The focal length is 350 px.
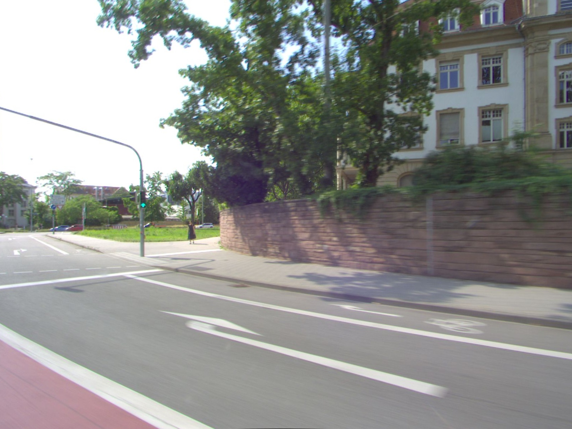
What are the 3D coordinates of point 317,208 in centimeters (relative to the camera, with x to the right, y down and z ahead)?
(116, -22, 1287)

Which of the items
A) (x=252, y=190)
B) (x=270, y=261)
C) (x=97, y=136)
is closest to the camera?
(x=270, y=261)

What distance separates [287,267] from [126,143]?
33.8 ft

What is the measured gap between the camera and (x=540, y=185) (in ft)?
27.4

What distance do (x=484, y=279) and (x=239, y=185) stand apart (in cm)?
1108

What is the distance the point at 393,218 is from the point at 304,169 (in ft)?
11.1

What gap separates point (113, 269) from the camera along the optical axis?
12.1 meters

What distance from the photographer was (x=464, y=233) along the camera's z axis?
9.36m

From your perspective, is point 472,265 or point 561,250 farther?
point 472,265

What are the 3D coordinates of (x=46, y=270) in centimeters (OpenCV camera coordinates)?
(-807, 181, 1165)

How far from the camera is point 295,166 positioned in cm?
1342

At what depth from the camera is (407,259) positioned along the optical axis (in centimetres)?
1036

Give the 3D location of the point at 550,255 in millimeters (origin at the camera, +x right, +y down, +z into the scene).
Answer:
(6160, 921, 8284)

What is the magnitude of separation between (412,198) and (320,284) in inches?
145

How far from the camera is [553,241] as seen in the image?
8252 mm

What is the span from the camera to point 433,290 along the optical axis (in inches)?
323

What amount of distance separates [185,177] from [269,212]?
4446 cm

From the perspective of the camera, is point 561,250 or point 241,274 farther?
point 241,274

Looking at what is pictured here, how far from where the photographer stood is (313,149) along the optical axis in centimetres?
1236

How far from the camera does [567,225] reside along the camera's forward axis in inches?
319

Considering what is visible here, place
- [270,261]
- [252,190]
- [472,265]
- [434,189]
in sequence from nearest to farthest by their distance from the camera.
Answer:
[472,265], [434,189], [270,261], [252,190]

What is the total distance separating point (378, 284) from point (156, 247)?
16.4 meters

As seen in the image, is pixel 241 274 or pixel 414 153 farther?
pixel 414 153
